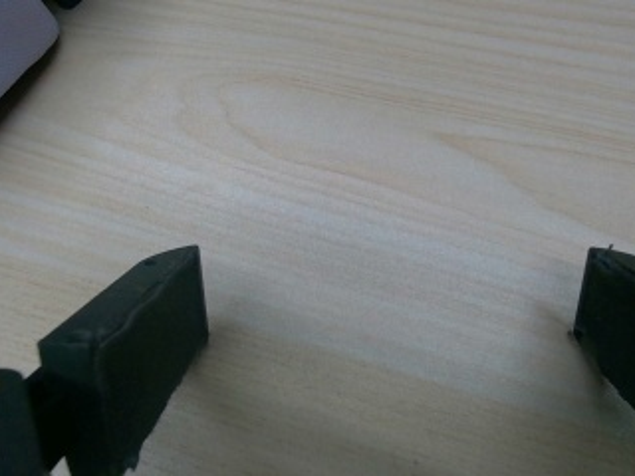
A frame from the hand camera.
Operator: Estimate depth: the spot at pixel [258, 449]. (in meters) Roughly is fine.
Robot: 0.09
Operator: what is distance of the spot at pixel [374, 70] to the camera
(in meters) Roughly is fine.
Robot: 0.14
Operator: How much distance separates the camera from the spot at pixel [417, 129]? (in meters) Roughly is fine.
Robot: 0.13
